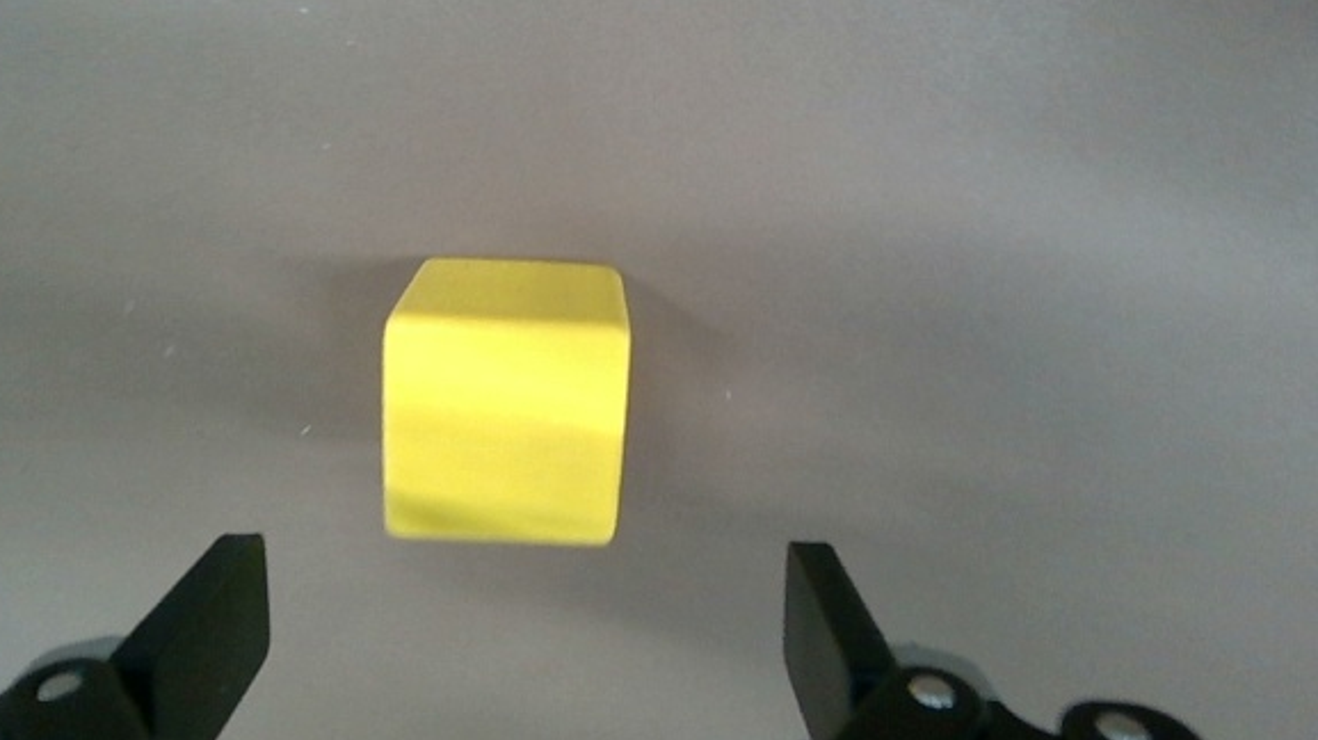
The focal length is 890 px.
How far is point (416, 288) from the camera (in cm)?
19.8
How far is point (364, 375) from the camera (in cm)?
22.9
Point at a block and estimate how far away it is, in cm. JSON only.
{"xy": [508, 398], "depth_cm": 17.8}
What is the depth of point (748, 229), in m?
0.222
